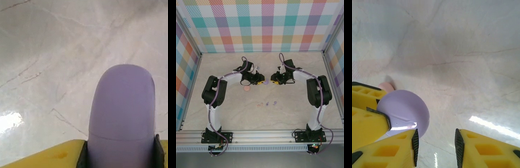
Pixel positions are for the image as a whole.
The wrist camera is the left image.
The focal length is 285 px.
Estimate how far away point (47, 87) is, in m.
0.147
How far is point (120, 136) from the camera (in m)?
0.079
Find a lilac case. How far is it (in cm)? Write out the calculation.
Pixel: (121, 112)
Opposite edges: (88, 136), (153, 141)
Size in the image = √((153 - 88)² + (141 - 136)²) = 65 px
True size ≈ 1.9 cm
Distance = focal length × true size / size in the image = 285 × 1.9 / 65 = 8.3 cm
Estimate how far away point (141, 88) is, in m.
0.088
